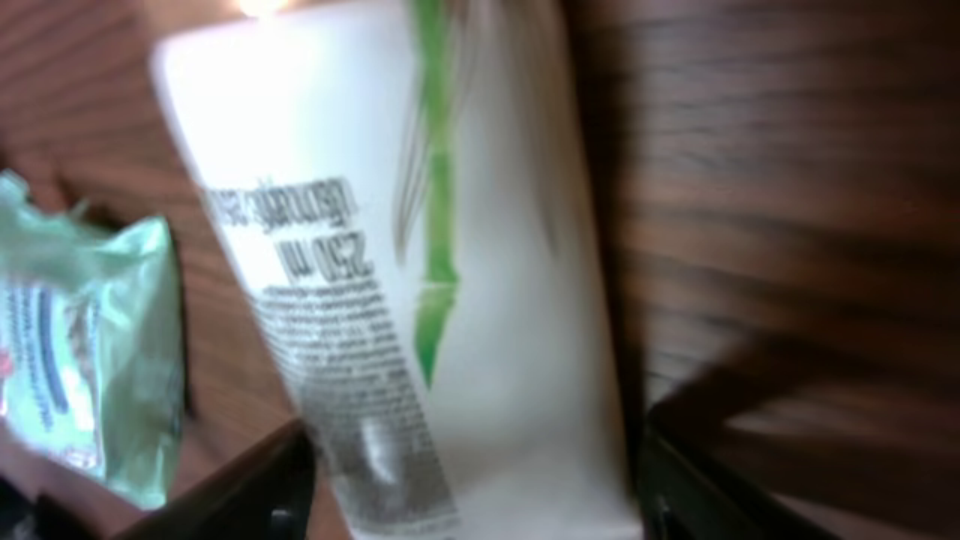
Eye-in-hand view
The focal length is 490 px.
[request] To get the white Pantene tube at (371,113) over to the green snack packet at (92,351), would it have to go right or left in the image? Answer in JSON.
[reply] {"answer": "left"}
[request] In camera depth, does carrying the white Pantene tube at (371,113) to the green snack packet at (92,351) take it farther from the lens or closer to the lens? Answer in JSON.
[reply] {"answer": "farther"}
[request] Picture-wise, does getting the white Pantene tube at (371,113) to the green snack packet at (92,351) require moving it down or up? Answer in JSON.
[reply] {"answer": "down"}
